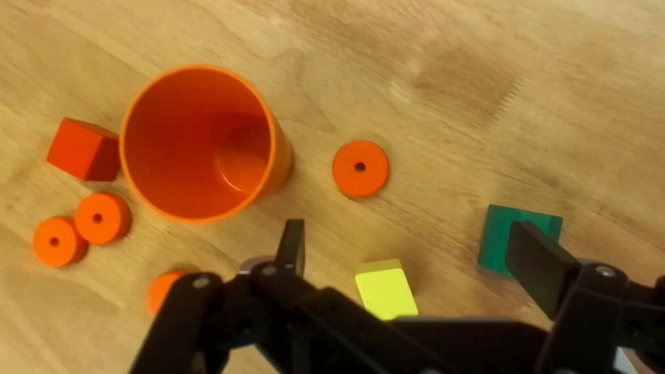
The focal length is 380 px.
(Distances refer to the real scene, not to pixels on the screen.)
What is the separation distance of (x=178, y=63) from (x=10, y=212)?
17.1 cm

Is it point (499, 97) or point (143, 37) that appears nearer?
point (499, 97)

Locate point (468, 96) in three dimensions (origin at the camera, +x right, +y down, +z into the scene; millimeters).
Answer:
(87, -60, 247)

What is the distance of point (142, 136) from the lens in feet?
0.641

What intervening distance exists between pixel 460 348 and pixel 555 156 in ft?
0.650

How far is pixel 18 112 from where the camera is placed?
0.286 metres

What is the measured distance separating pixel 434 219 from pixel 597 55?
0.143 m

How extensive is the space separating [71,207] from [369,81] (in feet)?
0.768

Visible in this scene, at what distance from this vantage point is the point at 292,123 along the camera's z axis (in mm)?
261

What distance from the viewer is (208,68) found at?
0.180m

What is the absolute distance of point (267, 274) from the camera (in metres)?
0.112

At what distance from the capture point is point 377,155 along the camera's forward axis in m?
0.244

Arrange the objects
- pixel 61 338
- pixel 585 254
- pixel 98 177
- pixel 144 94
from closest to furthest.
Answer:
pixel 144 94 < pixel 585 254 < pixel 98 177 < pixel 61 338

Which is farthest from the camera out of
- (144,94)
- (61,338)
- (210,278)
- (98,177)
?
(61,338)

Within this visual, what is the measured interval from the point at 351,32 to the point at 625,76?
17.3cm

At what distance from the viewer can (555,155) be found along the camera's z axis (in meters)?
0.241

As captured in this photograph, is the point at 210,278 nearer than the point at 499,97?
Yes

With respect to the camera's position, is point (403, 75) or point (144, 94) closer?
point (144, 94)

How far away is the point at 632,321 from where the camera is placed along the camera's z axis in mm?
112

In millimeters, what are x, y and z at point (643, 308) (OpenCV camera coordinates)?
(89, 34, 110)

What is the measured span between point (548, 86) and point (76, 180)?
33.2 cm

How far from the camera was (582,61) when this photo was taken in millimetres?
239

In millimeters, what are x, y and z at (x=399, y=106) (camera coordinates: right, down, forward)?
(43, -55, 252)
